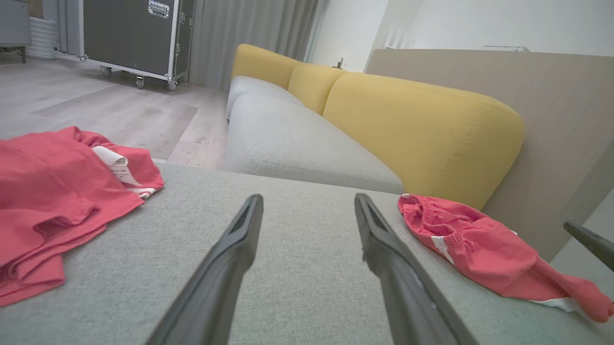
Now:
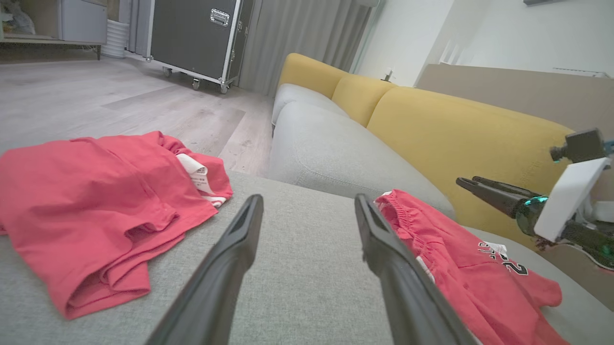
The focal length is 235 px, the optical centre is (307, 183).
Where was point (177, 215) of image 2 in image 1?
[97, 208]
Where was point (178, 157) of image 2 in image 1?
[94, 150]
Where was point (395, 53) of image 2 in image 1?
[344, 40]
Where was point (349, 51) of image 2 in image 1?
[301, 41]
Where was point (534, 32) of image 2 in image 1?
[466, 14]
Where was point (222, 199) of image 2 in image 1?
[151, 190]
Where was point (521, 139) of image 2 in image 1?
[454, 112]
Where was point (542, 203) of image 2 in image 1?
moved
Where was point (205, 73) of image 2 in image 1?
[149, 70]
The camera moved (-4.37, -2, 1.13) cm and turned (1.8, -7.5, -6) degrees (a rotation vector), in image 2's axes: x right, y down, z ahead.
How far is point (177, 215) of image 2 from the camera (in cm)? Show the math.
Match in image 1: (97, 208)
Lens distortion: too large to triangulate
Depth ≈ 22.4 cm
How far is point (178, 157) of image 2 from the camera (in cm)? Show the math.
Match in image 1: (94, 150)
Lens distortion: too large to triangulate
Depth ≈ 24.6 cm
